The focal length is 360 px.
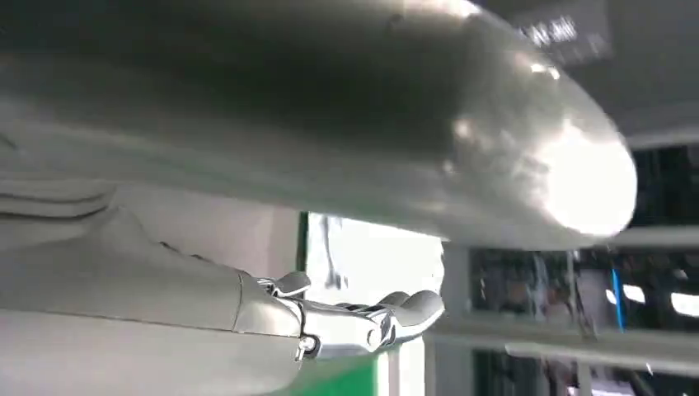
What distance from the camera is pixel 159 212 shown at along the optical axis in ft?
0.861

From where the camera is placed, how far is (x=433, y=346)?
2.360 meters

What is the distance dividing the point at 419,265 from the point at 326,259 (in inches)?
6.79

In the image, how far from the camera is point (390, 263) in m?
0.496

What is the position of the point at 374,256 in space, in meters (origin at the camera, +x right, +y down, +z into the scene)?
(0.031, 0.073, 0.471)

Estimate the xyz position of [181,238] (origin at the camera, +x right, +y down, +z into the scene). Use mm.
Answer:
(-132, 29, 276)

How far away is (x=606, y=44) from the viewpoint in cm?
24.4

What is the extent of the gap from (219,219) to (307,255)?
14.4 cm

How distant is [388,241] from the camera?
492 millimetres

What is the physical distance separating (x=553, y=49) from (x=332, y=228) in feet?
0.931

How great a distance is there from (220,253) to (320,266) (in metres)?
0.154

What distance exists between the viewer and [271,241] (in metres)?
0.361

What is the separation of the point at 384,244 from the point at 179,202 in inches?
11.09

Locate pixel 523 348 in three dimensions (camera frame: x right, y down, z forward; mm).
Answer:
(1004, 862, 2063)

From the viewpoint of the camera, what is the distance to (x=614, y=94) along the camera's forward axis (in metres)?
0.235

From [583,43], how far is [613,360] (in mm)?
2211

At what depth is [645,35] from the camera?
9.18 inches

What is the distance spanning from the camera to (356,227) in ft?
1.469
